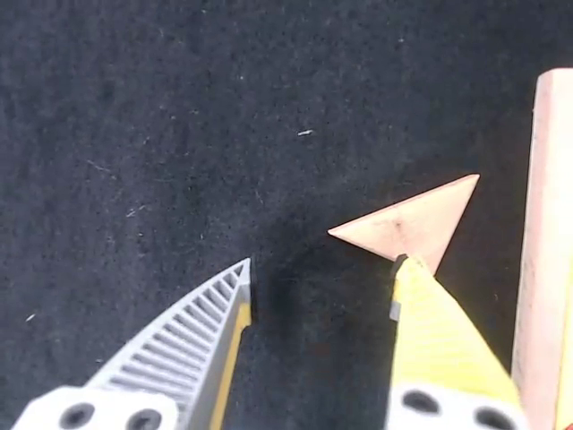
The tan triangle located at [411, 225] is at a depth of 124 millimetres.
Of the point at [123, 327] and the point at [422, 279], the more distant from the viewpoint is the point at [123, 327].
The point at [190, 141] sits 131 millimetres from the camera.
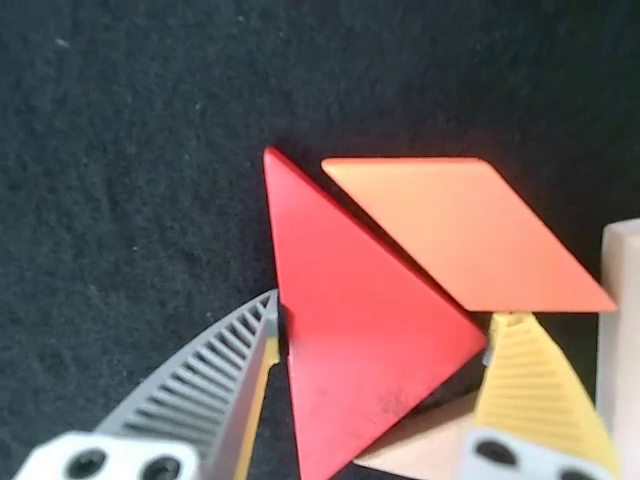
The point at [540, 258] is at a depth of 100 millimetres.
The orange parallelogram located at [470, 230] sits 99 millimetres from the camera.
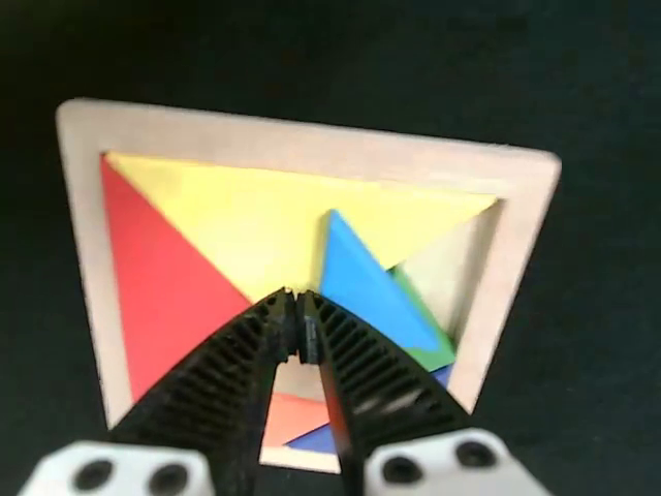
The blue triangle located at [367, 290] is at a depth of 137 millimetres.
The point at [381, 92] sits 115 millimetres from the camera.
